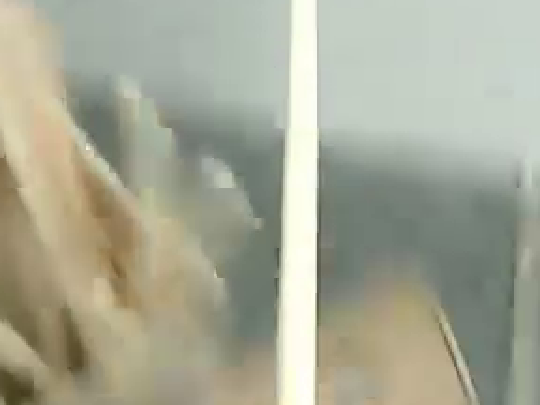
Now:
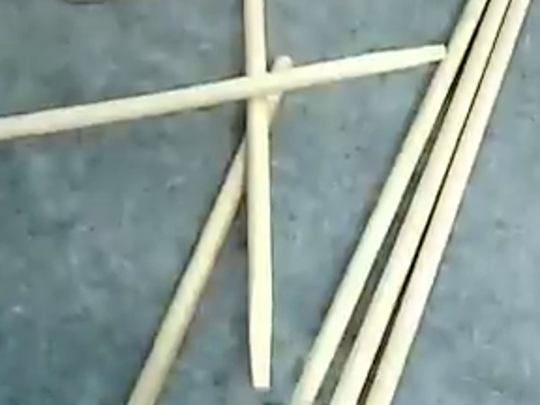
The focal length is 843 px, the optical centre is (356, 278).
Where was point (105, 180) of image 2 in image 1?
out of view
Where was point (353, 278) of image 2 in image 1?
out of view
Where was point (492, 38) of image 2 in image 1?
out of view
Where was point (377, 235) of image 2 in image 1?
out of view
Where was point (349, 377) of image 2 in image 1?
out of view
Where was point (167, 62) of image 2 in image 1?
out of view
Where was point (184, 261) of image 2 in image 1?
out of view
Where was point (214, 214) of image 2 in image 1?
out of view
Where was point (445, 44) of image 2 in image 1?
out of view
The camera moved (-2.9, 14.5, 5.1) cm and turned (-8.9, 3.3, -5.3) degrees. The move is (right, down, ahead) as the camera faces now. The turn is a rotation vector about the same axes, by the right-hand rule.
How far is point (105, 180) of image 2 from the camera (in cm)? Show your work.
Same point in image 1: out of view, so can't triangulate
Depth by eye ≈ 21.4 cm
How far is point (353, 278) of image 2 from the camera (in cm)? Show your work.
Same point in image 1: out of view, so can't triangulate
Depth by eye ≈ 20.9 cm
